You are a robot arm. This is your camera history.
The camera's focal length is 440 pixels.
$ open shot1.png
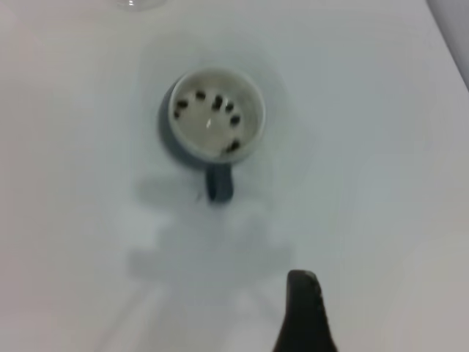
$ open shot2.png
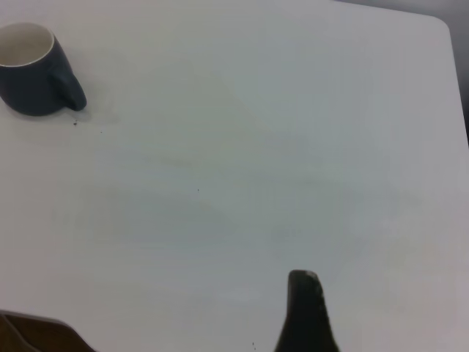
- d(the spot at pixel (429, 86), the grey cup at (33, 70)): 20.9 inches
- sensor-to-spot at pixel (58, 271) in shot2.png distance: 18.8 inches
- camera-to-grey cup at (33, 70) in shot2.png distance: 20.3 inches
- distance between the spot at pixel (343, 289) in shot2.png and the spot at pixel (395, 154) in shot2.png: 8.0 inches
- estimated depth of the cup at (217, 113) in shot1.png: 15.8 inches
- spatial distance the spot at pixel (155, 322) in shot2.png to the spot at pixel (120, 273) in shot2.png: 2.6 inches
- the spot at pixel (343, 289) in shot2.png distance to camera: 19.0 inches
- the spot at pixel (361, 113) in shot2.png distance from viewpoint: 24.2 inches
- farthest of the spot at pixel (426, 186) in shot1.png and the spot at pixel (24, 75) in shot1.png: the spot at pixel (426, 186) in shot1.png
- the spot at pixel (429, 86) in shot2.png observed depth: 25.5 inches
